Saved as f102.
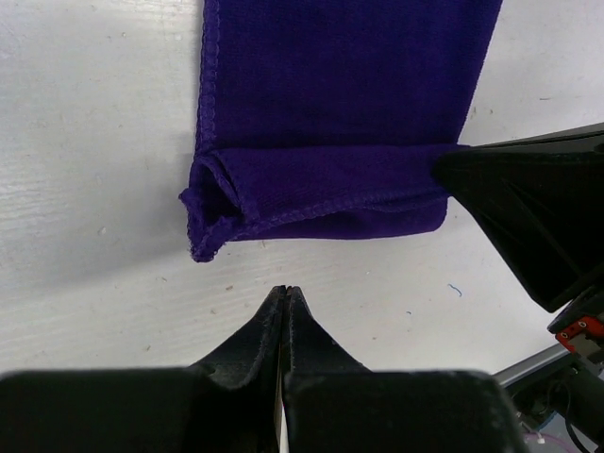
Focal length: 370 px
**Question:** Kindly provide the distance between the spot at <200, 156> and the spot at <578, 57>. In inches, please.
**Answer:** 9.8 inches

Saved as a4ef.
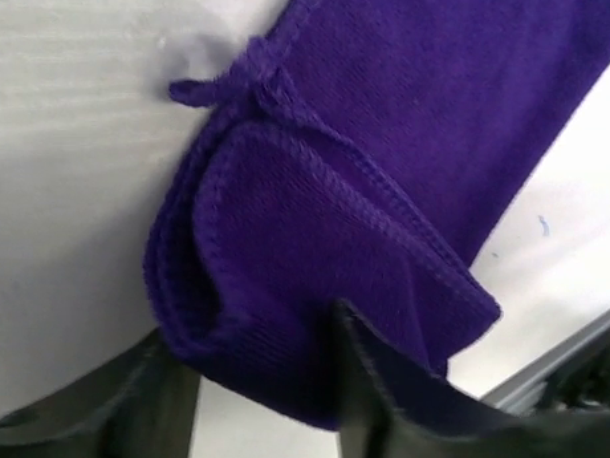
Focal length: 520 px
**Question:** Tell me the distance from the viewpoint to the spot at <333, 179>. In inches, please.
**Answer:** 5.6 inches

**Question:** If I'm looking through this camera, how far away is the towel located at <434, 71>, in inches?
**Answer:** 6.3 inches

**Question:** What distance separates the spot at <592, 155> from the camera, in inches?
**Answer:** 11.2 inches

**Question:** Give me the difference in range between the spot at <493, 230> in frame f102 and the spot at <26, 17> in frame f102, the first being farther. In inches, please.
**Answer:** 1.7 inches

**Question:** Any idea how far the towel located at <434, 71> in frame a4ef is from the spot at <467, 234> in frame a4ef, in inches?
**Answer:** 3.0 inches

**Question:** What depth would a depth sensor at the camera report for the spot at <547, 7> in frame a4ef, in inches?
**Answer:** 7.1 inches

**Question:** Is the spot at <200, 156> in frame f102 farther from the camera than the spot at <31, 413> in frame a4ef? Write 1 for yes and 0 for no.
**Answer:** 1

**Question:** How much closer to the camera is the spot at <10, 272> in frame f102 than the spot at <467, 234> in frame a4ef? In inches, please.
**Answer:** 2.7 inches

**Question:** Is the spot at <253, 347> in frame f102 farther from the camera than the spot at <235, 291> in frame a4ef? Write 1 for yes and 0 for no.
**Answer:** 0

